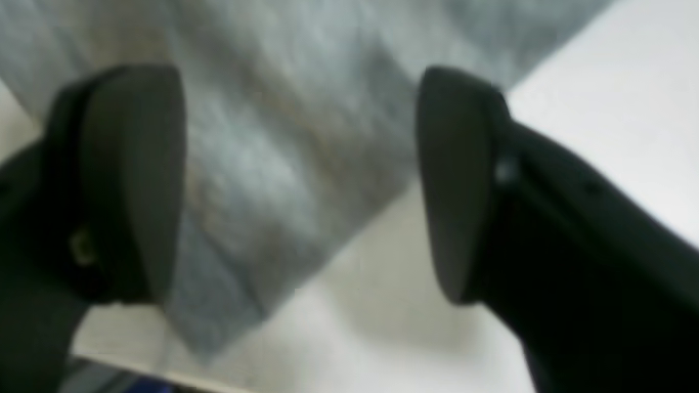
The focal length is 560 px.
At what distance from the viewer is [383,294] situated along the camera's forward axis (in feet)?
0.459

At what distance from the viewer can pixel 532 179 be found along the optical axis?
8.0 cm

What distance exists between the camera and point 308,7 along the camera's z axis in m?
0.131

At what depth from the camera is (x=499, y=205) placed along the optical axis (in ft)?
0.265

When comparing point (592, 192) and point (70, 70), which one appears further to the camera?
point (70, 70)

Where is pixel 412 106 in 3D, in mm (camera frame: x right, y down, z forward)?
(14, -21, 131)

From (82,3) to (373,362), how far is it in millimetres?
118

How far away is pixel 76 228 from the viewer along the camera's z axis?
0.273 feet

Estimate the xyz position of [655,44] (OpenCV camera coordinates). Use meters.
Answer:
(0.065, -0.033, 0.124)

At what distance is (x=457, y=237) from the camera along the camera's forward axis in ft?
0.302

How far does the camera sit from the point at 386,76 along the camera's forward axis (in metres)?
0.131

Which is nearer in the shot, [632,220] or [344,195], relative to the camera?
[632,220]

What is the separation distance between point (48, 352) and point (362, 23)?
9.3 cm

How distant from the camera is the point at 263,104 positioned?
0.444ft

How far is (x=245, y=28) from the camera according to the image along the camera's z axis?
0.435 ft

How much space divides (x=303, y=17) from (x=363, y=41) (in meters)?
0.016

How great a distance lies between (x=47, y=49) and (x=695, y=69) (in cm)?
15.6

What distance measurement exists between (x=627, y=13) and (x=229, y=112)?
3.63 inches

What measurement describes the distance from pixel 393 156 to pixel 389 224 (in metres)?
0.017

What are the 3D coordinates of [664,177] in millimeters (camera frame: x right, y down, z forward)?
(67, -5, 127)

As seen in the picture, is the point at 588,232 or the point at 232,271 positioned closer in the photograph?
the point at 588,232
